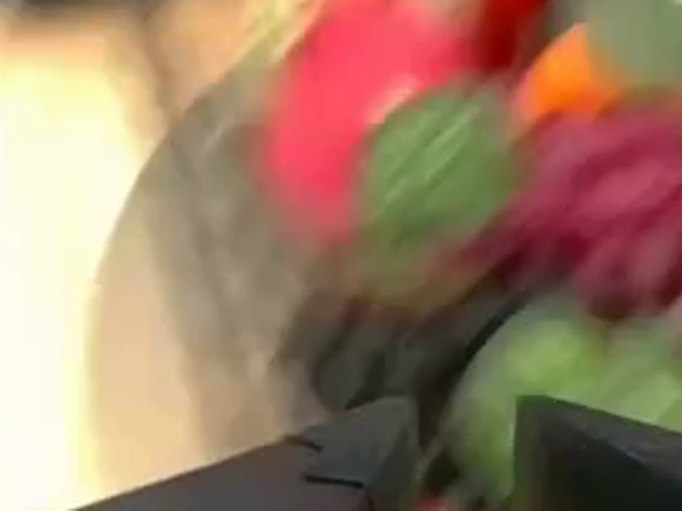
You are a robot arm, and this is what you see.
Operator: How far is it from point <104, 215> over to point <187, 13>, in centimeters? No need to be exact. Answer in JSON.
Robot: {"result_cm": 14}
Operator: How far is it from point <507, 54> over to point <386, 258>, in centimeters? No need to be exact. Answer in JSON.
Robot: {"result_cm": 13}
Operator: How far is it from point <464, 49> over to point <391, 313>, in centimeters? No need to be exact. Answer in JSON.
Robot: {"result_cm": 11}
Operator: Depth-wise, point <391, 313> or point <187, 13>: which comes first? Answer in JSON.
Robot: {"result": "point <391, 313>"}
